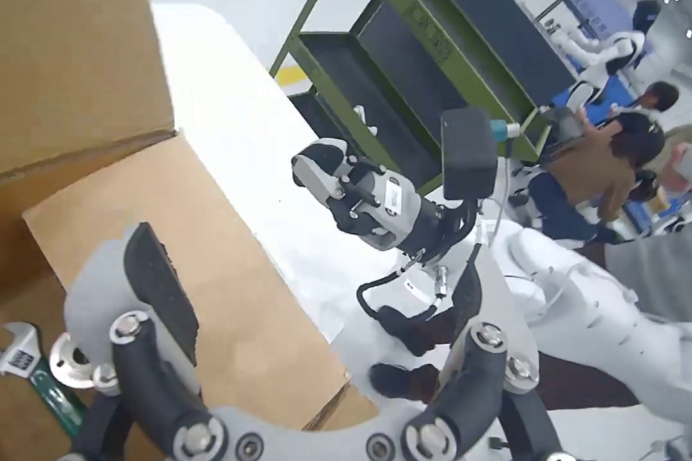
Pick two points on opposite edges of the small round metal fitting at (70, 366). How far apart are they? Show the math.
True size ≈ 4.9 cm
Edge pixels: (53, 344), (87, 389)
Size in pixels = sqrt((87 - 53)^2 + (389 - 344)^2) = 56 px
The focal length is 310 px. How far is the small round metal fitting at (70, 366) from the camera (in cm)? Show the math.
Distance = focal length * true size / size in pixels = 310 * 4.9 / 56 = 27.1 cm
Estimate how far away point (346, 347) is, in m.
1.133
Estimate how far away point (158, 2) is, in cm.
136.7
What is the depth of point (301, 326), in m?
0.224
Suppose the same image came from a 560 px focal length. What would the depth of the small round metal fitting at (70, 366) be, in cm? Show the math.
Distance = focal length * true size / size in pixels = 560 * 4.9 / 56 = 49.0 cm
